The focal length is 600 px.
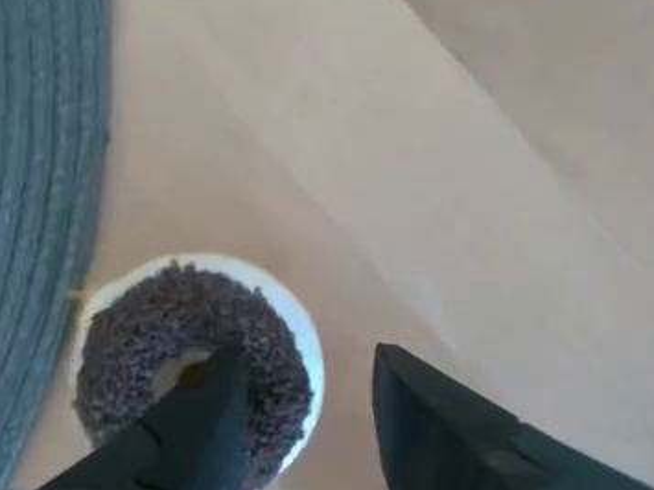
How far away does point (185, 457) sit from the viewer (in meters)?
0.062

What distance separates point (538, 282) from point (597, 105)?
1.67 inches

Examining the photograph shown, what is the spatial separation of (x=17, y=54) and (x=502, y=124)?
0.107m

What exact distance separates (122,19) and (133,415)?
0.281 ft

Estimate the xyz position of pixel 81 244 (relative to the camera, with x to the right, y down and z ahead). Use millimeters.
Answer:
(-52, 0, 123)

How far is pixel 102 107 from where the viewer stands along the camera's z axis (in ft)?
0.417

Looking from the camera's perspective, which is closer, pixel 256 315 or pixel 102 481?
pixel 102 481

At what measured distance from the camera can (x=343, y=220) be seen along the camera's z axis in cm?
13.2

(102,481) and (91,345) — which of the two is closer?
(102,481)

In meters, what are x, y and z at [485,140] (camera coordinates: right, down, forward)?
(0.034, -0.023, 0.138)

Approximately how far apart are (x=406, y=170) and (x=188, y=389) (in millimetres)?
75

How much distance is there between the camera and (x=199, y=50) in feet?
0.435

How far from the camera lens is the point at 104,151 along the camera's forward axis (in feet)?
0.416

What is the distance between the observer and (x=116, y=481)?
5.7cm

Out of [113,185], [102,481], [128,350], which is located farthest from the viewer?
[113,185]

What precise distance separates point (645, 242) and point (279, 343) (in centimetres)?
8.8

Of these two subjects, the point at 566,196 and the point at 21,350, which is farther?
the point at 566,196

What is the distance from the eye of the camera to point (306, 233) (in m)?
0.131

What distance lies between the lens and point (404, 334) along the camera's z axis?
13.1 cm

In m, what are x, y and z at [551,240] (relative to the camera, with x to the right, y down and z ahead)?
(0.049, -0.001, 0.137)

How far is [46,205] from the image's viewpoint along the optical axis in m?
0.123

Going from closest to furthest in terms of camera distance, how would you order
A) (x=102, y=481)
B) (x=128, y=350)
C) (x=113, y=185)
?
(x=102, y=481) < (x=128, y=350) < (x=113, y=185)

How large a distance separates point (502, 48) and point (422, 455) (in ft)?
0.318
